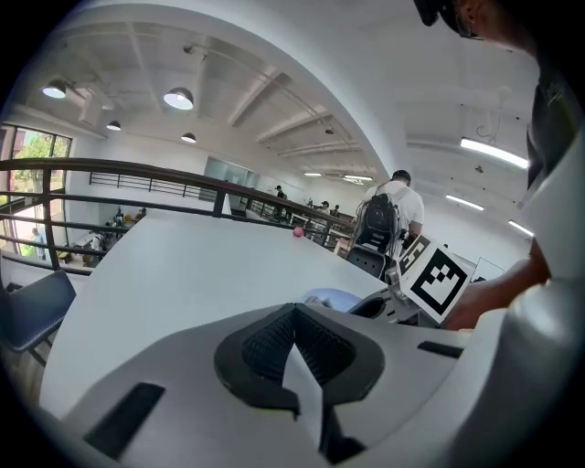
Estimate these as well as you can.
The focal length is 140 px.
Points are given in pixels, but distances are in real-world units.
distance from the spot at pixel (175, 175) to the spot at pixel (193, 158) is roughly 5.85 meters
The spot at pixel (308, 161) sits 6.04 meters from the camera.
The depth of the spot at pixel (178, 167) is 4.30 meters.
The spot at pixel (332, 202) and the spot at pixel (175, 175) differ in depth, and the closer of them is the spot at pixel (175, 175).
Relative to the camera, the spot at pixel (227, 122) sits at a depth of 4.60 meters.
